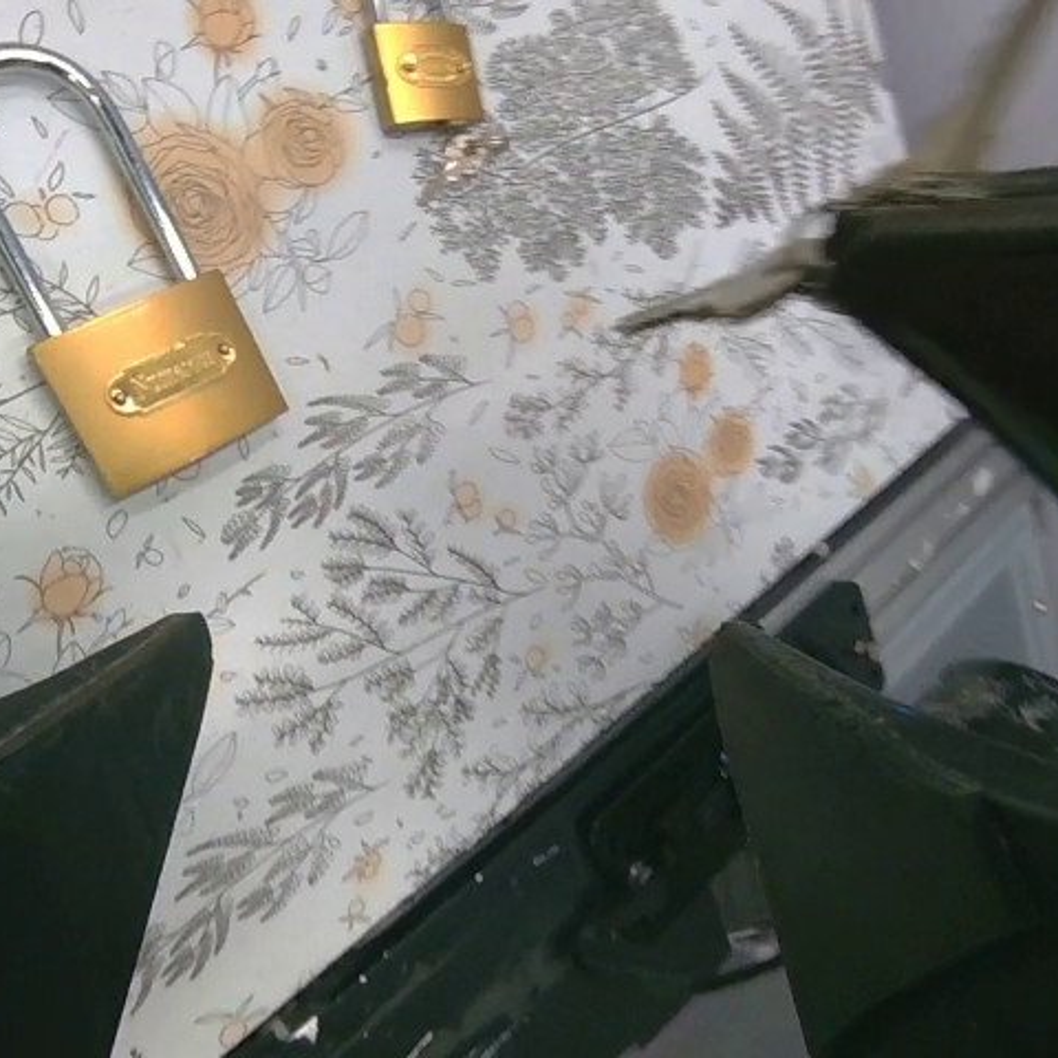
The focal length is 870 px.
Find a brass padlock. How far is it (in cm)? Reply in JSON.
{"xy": [162, 380], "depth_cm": 23.4}
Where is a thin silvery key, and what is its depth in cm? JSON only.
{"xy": [783, 276], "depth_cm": 13.7}
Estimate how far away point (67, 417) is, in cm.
23.6
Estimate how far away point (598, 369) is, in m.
0.34
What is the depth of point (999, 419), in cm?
12.9
